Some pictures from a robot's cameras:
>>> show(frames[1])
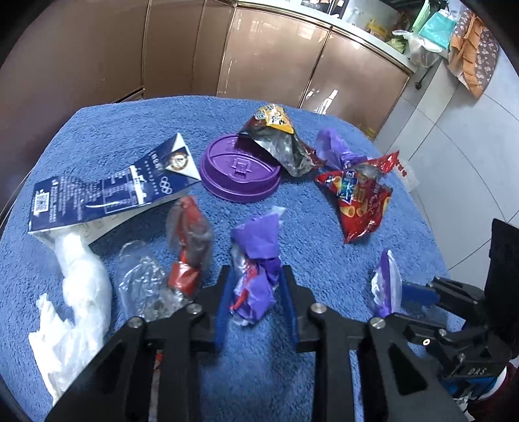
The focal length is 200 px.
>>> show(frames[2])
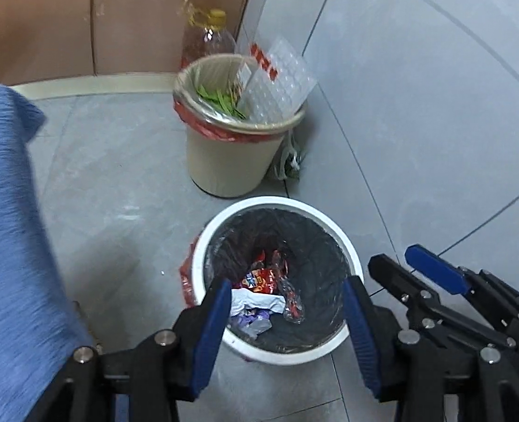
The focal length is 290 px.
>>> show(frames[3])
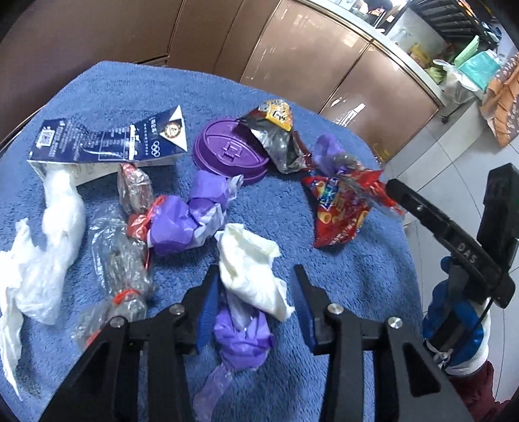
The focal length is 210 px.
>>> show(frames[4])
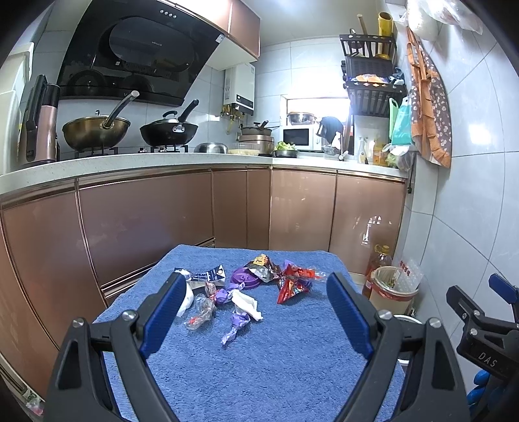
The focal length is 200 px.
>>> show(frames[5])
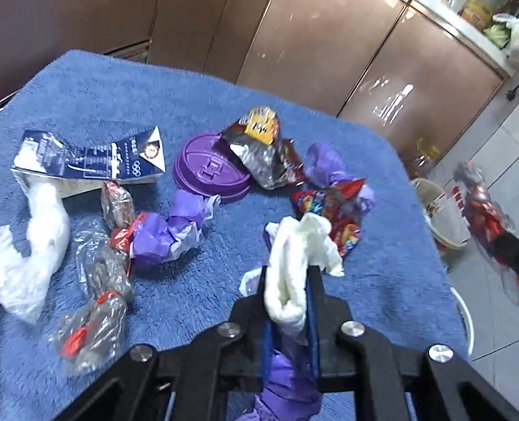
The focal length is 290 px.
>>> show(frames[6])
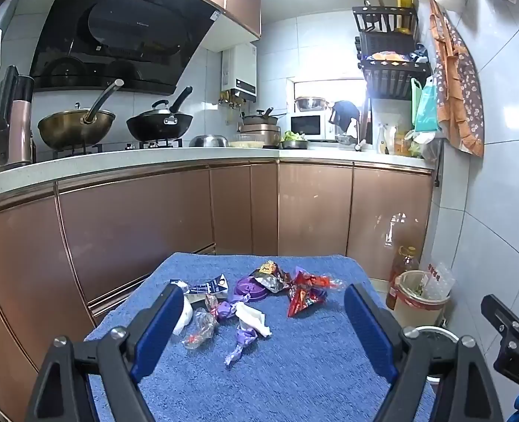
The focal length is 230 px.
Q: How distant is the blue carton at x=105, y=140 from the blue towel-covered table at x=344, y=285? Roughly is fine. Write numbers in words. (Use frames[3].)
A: Twenty-four centimetres
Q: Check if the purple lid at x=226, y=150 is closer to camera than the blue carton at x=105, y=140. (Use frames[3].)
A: Nope
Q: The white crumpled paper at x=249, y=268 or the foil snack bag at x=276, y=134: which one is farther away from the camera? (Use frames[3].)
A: The foil snack bag
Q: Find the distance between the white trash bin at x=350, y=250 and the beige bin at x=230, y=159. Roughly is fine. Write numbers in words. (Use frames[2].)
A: Thirty-two centimetres
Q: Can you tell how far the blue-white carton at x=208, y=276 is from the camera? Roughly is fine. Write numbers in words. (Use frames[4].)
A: Forty-six centimetres
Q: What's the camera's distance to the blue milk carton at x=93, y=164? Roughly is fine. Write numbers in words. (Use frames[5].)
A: Twenty centimetres
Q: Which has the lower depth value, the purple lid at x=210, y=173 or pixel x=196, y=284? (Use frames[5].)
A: Pixel x=196, y=284
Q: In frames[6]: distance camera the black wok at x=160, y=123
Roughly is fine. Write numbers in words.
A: Eighty-four centimetres
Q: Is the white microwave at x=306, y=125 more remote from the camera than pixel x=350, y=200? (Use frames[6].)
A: Yep
